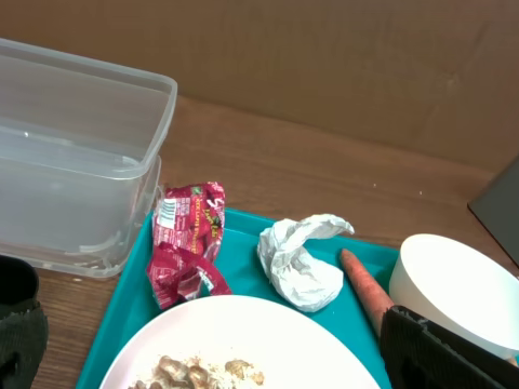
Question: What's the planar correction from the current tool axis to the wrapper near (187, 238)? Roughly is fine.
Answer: Left 2 centimetres and down 9 centimetres.

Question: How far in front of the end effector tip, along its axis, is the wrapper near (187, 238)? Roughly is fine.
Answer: 19 centimetres.

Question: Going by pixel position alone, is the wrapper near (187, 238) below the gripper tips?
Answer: No.

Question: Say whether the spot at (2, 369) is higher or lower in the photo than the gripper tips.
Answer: Lower.

